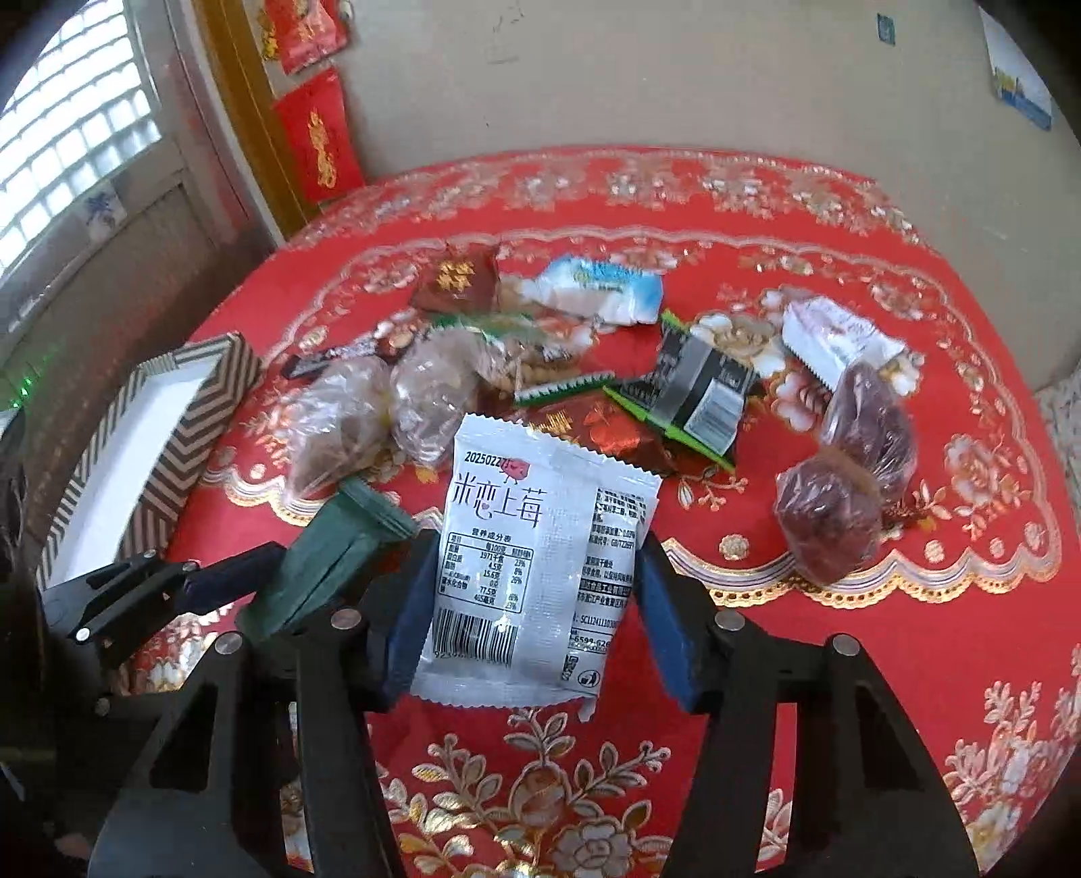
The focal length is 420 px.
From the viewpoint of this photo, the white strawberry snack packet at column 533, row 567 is 4.0 in away.
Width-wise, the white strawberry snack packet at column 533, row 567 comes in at 2.0 in.
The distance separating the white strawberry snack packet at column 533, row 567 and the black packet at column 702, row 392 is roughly 3.8 in.
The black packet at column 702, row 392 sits 5.9 in from the camera.
